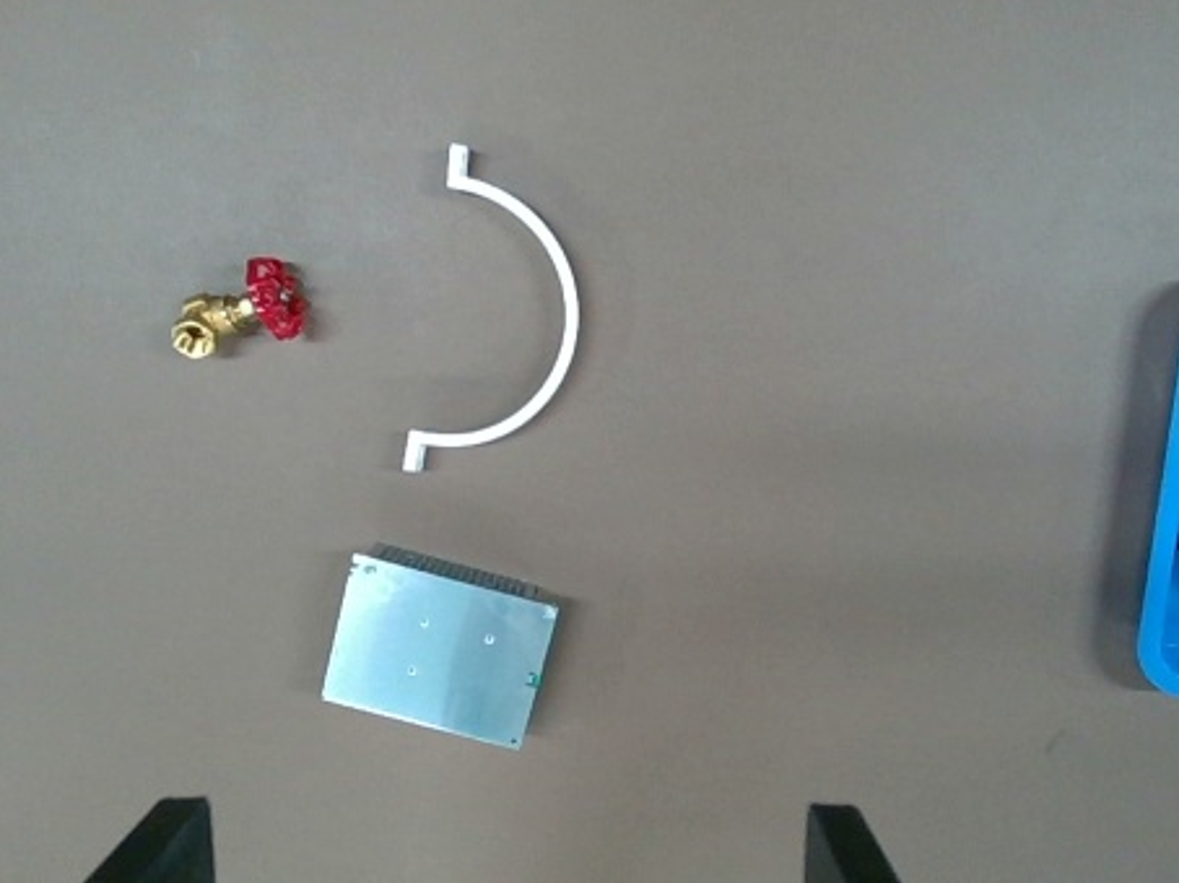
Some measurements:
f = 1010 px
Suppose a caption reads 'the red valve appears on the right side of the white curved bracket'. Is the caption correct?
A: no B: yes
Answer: A
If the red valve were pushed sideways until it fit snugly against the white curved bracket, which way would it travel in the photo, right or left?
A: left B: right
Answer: B
